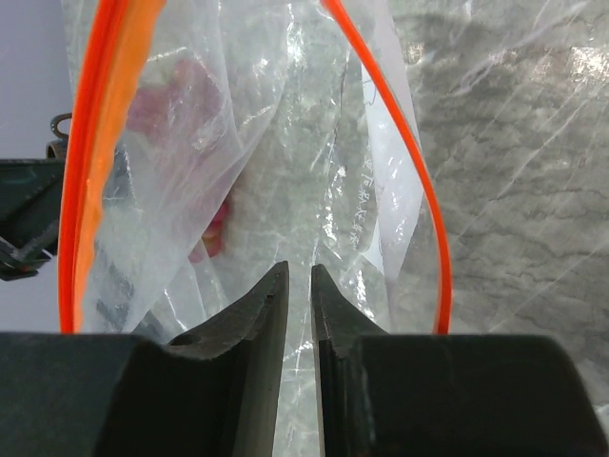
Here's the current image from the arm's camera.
Report the depth value at the spot at <329, 155>.

19.6 cm

camera to the spot at <289, 25> distance pls

19.8 cm

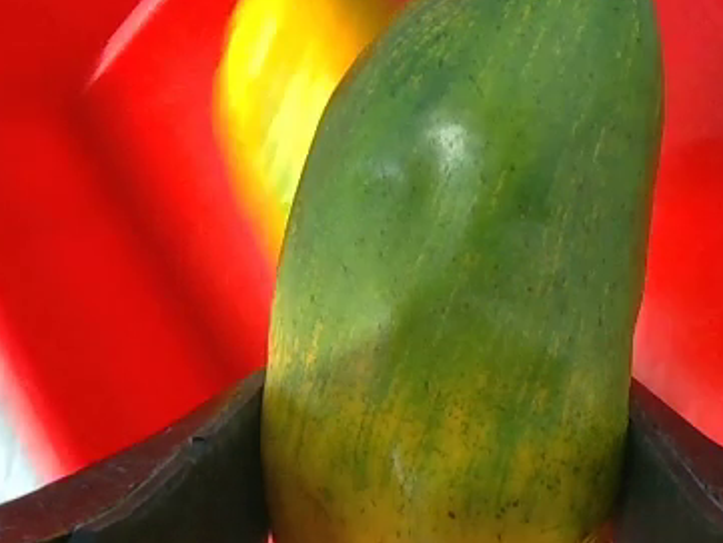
Report the depth value at the spot at <485, 157>.

10.4 cm

camera to the spot at <29, 205> distance pls

33.7 cm

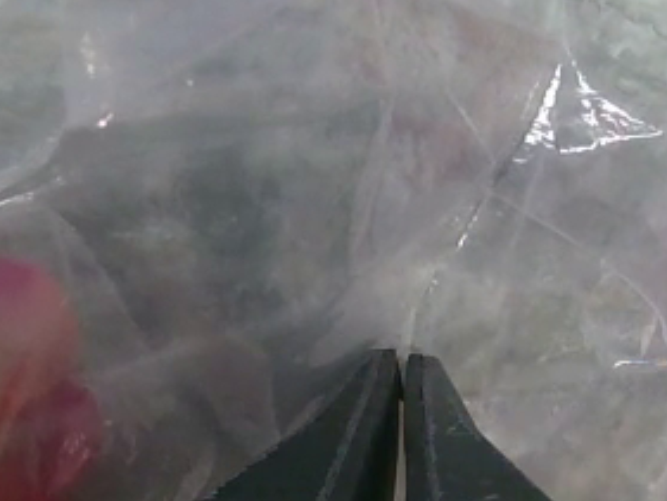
Report the depth value at the spot at <5, 214>.

13.0 cm

camera to the spot at <328, 72> distance pls

14.1 cm

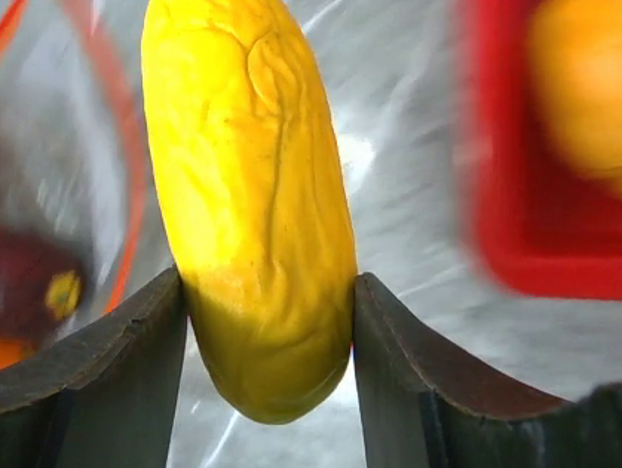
Report the depth value at the spot at <484, 192>.

19.5 cm

camera to the spot at <186, 381> distance pls

32.6 cm

